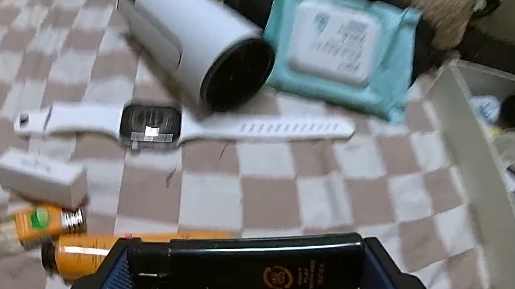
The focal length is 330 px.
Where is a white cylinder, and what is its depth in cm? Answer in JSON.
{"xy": [216, 53], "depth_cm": 20.3}
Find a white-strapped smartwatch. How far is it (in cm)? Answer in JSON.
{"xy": [137, 124], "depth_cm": 22.4}
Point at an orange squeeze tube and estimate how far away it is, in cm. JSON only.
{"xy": [77, 256], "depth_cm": 16.1}
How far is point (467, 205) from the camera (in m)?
0.240
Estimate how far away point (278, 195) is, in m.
0.221
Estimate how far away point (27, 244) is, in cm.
17.1
